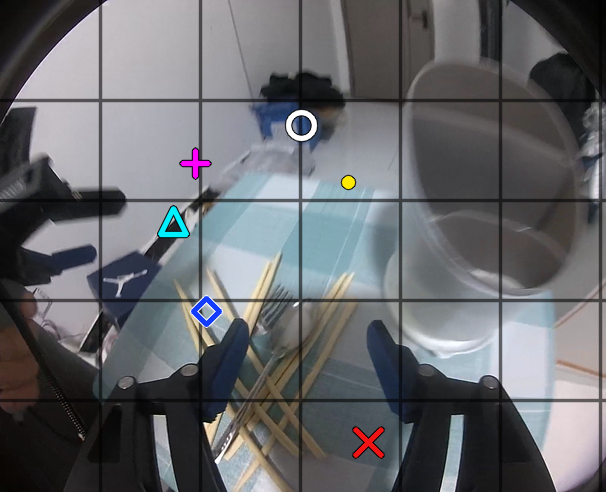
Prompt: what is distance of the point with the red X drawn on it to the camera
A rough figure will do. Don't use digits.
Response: One hundred twenty millimetres.

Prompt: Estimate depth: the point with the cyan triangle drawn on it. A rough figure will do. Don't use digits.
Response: Eight hundred sixty-seven millimetres.

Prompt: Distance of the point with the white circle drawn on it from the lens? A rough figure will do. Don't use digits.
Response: One thousand seventy-five millimetres.

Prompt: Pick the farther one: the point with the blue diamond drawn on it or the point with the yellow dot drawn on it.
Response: The point with the yellow dot drawn on it.

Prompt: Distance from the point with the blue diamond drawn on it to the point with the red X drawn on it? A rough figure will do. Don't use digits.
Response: One hundred seventy-three millimetres.

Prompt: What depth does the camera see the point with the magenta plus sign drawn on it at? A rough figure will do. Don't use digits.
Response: Eight hundred seventy-five millimetres.

